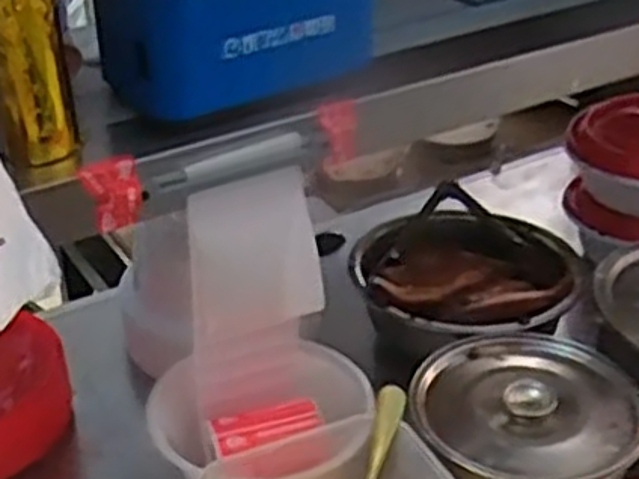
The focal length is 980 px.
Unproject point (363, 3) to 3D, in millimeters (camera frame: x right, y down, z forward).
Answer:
(31, -168, 701)

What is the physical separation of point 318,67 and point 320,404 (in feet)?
0.872

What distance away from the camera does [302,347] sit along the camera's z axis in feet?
2.660

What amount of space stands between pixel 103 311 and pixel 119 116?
13.66 inches

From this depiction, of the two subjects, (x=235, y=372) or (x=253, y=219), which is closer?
(x=253, y=219)

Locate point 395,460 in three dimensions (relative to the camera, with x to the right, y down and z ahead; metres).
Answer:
(0.051, 0.150, 0.679)

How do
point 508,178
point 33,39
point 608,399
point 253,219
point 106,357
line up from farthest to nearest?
point 508,178
point 106,357
point 608,399
point 253,219
point 33,39

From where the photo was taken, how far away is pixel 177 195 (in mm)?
618

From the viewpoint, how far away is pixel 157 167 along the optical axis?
61.7 cm

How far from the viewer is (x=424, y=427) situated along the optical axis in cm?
69.2

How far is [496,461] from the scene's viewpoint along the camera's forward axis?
0.677 metres

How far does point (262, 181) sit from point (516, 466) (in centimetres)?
25.2

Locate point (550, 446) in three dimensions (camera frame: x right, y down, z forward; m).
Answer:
(0.155, 0.140, 0.686)

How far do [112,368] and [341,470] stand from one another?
360mm

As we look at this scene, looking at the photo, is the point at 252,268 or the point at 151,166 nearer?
the point at 151,166

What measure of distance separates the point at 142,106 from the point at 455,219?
41.9 centimetres

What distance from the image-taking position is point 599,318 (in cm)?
77.4

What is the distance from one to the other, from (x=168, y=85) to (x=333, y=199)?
0.749m

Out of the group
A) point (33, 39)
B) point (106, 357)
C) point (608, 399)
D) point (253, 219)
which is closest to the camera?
point (33, 39)

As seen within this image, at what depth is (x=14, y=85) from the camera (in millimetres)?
584

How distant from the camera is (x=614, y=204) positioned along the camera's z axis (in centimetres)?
98.7

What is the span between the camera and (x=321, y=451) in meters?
0.689

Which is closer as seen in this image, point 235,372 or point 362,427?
point 362,427
